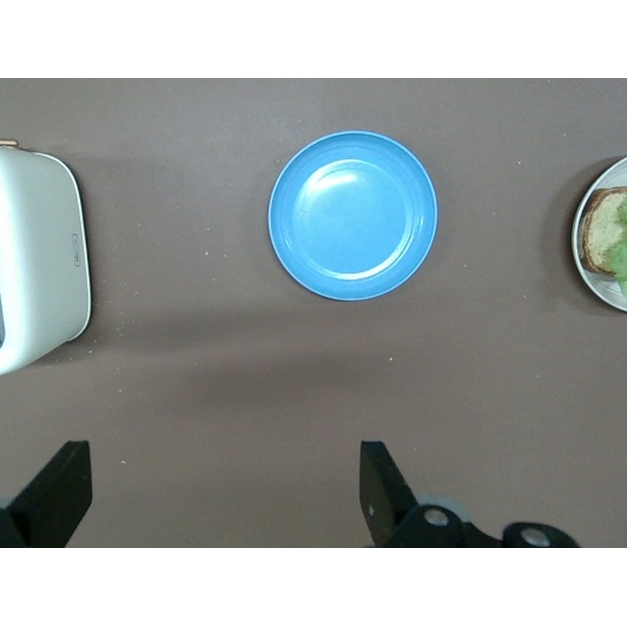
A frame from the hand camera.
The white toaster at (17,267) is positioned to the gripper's left.
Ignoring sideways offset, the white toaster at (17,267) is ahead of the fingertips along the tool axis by 10.1 in.
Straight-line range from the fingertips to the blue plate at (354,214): 17.1 in.
